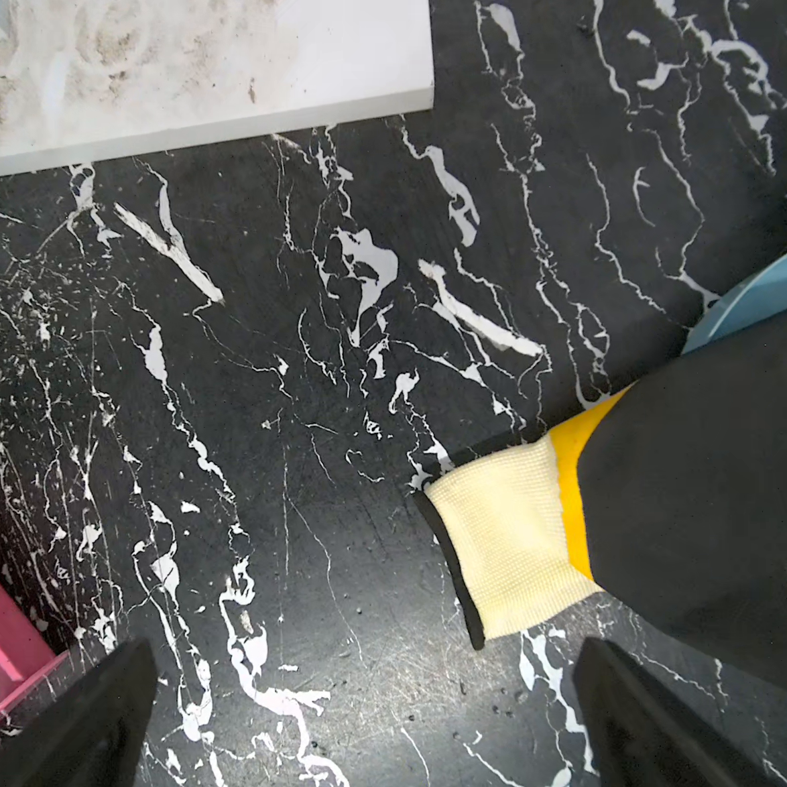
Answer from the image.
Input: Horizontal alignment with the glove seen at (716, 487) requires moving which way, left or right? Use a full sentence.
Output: In the photo, the glove seen at (716, 487) is found to the right of the gripper.
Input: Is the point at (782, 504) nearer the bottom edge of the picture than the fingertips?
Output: No.
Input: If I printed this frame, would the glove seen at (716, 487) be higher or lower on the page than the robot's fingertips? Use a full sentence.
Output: The glove seen at (716, 487) is higher in the frame.
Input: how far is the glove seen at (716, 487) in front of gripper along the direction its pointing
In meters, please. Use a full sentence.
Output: Moving straight along its axis, the tool tip reaches the level of the glove seen at (716, 487) after 0.089 m.
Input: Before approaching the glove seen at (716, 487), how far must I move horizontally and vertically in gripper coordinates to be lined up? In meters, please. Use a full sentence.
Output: Aligning the claw with the glove seen at (716, 487) in the gripper's frame takes 0.141 m to the right and 0.021 m down.
